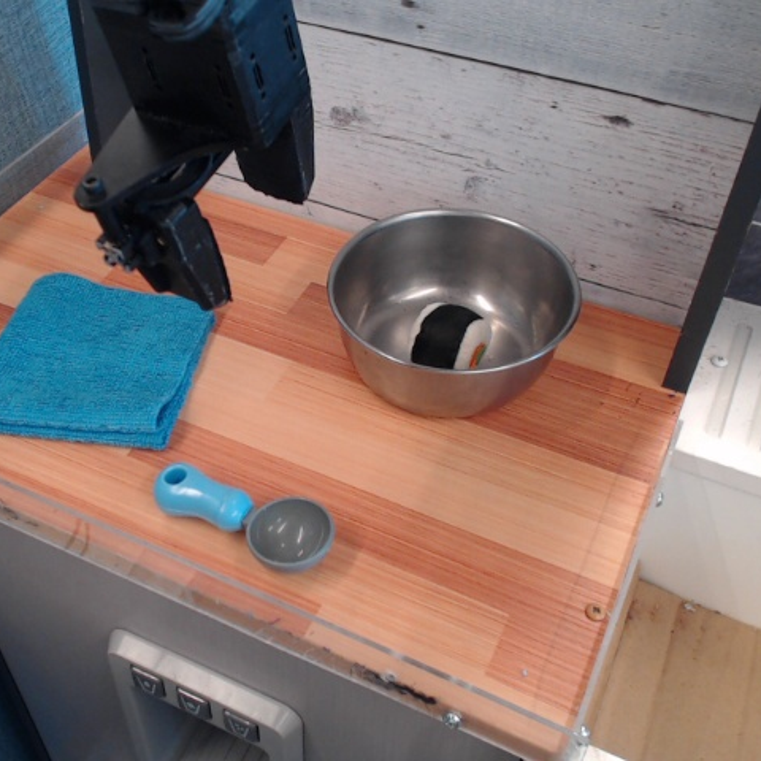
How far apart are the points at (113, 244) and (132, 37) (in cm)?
5.7
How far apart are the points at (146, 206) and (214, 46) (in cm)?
5.3
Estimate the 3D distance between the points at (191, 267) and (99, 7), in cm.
7.6
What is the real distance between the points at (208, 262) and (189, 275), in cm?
0.8
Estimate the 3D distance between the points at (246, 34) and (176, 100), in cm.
3.5
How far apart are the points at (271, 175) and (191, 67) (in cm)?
8.9
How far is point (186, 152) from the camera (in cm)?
26.7
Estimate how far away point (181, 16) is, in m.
0.241
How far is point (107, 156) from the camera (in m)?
0.271
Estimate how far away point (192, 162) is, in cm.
29.1
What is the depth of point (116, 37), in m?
0.260
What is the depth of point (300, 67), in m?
0.269
